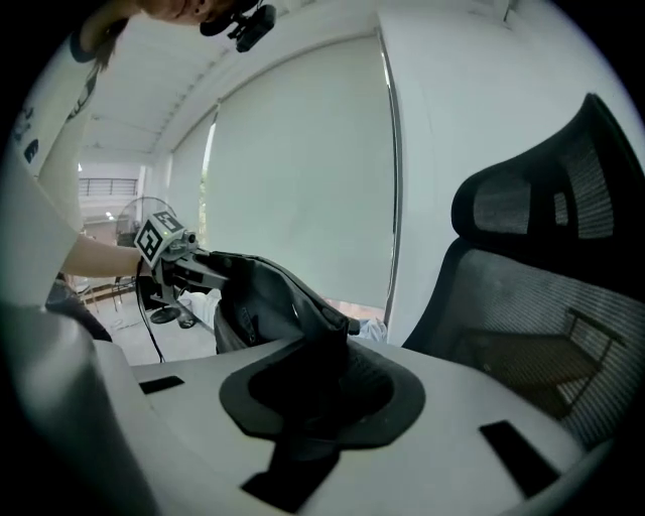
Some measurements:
> I'm trying to tell which is farther from the camera, pixel <416, 224> or pixel <330, 225>.
pixel <330, 225>
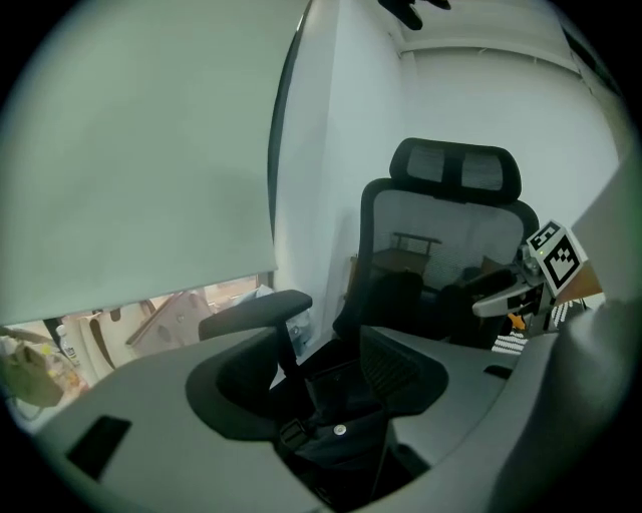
> I'm trying to tell which is farther from the camera, pixel <330, 150> or pixel <269, 292>.
pixel <269, 292>
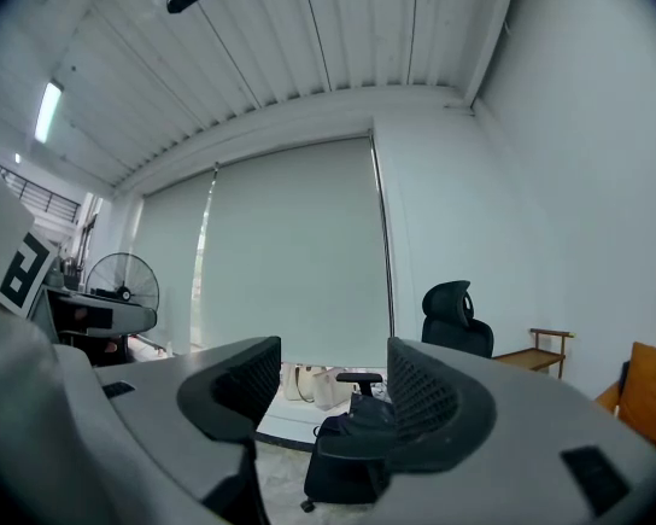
> I'm trying to tell which is farther from the camera, pixel <468, 333> or pixel <339, 292>.
pixel <339, 292>
